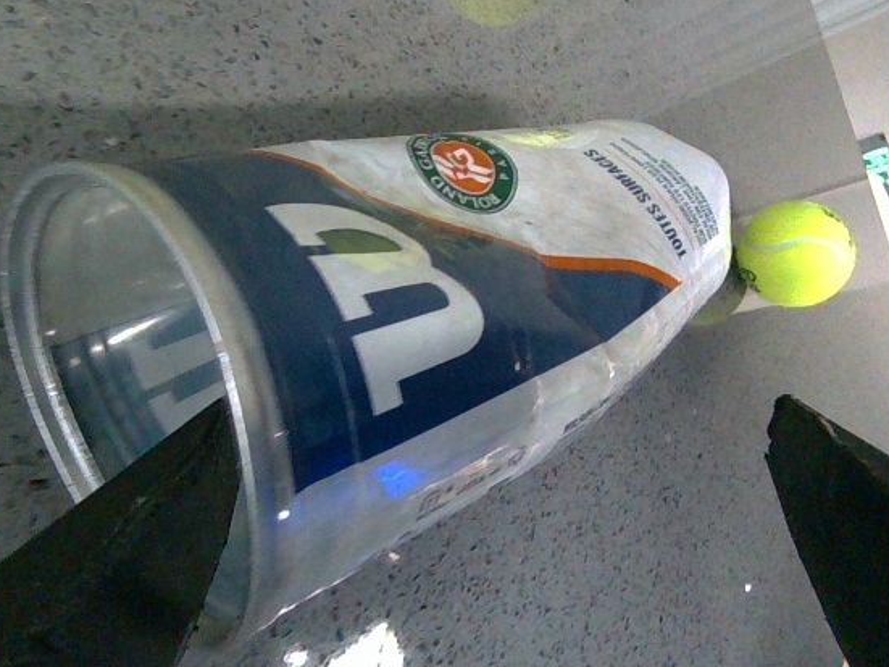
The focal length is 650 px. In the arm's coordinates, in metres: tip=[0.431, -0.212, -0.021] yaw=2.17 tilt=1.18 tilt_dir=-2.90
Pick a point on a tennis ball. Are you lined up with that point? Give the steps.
Tennis ball: at (794, 251)
Where the gripper would land if it went straight down: (474, 432)
Offset right in the image ≈ 0.298 m
Offset up in the image ≈ 0.183 m
Image right, in the arm's axes = (cos(yaw), sin(yaw)) = (cos(2.17), sin(2.17)) = (-0.564, 0.826)
Image up, in the arm's axes = (-sin(yaw), cos(yaw)) = (-0.826, -0.564)
Move = offset right * image right + offset up * image up = 0.298 * (-0.564, 0.826) + 0.183 * (-0.826, -0.564) = (-0.319, 0.143) m
Target = tip + move = (0.431, -0.212) + (-0.319, 0.143) = (0.112, -0.069) m
Distance to move = sqrt((-0.319)^2 + 0.143^2) = 0.350 m
Lined up (within 0.02 m)? 0.350 >= 0.02, so no
